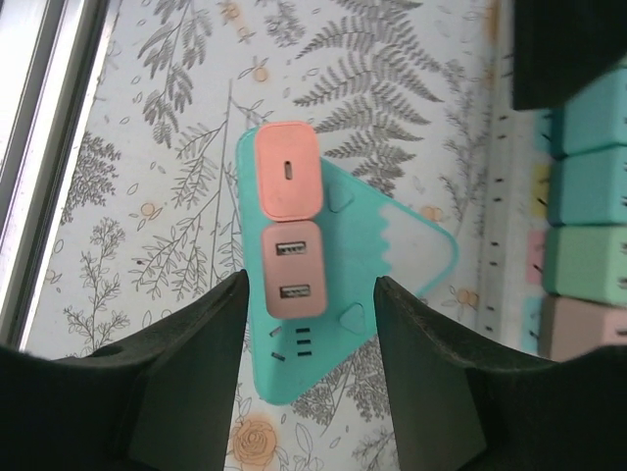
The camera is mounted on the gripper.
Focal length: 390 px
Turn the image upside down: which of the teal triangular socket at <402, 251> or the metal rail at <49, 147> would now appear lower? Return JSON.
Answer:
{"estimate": "the metal rail"}
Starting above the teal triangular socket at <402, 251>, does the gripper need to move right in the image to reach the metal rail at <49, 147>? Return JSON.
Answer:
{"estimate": "no"}
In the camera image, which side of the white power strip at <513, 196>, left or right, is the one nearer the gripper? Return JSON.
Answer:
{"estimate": "left"}
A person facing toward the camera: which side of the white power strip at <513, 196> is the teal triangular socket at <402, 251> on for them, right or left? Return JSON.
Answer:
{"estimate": "right"}
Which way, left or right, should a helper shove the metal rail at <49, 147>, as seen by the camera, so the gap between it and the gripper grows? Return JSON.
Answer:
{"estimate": "left"}
